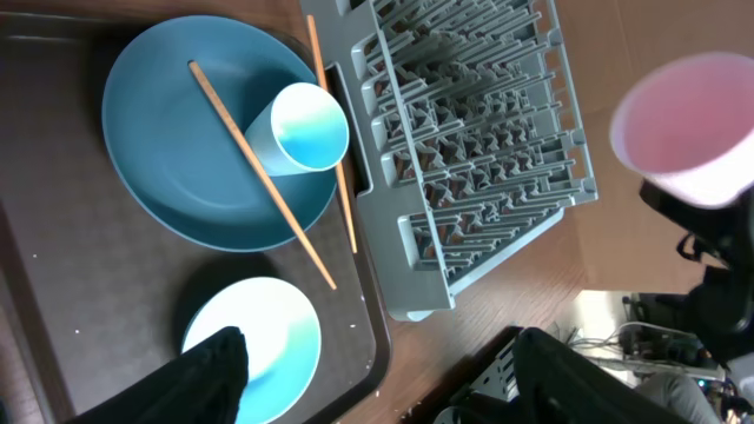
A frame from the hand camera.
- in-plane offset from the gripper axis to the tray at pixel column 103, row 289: Left: 21.0 centimeters; down: 10.7 centimeters
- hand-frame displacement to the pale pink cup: Right: 17.2 centimeters; up: 1.7 centimeters; forward: 14.3 centimeters
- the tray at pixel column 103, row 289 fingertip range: 28.6 centimeters
